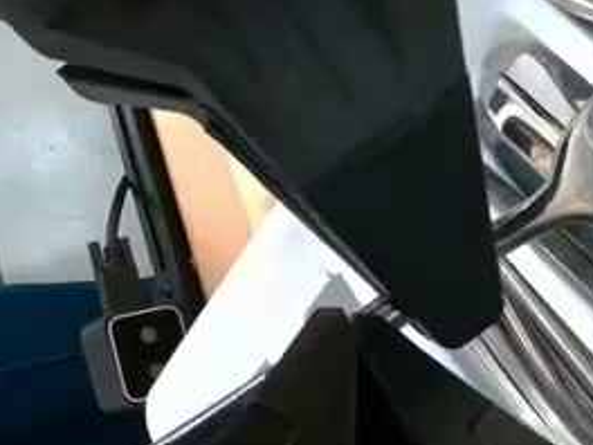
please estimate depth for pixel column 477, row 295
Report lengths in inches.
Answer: 4.2 inches.
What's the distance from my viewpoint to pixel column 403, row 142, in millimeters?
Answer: 97 millimeters.
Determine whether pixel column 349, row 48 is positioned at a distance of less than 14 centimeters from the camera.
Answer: Yes.
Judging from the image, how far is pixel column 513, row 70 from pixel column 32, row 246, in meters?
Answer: 1.952 meters.
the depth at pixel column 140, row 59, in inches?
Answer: 3.4 inches.
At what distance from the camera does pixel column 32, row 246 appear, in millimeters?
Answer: 2026 millimeters.
